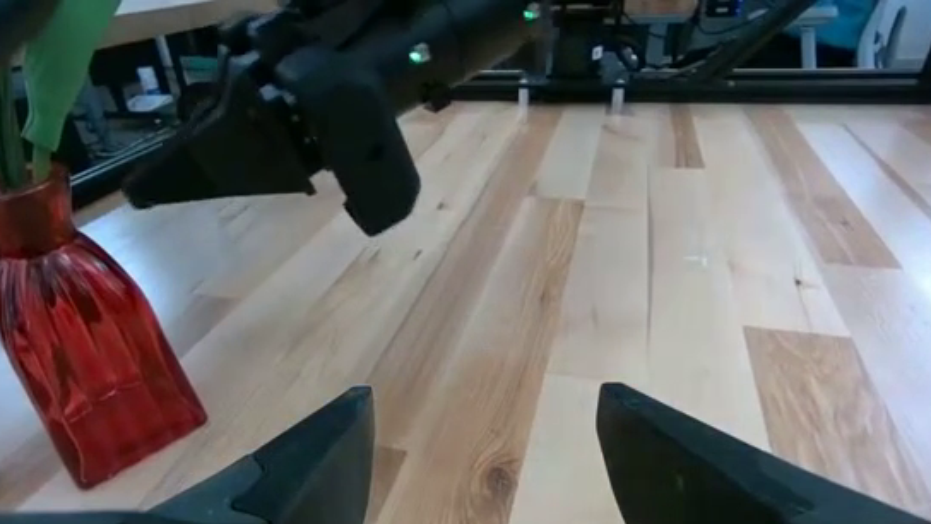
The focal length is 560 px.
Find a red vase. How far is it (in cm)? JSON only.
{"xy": [96, 365], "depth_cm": 19.6}
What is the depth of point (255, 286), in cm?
33.2
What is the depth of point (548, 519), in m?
0.19
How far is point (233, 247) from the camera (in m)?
0.38
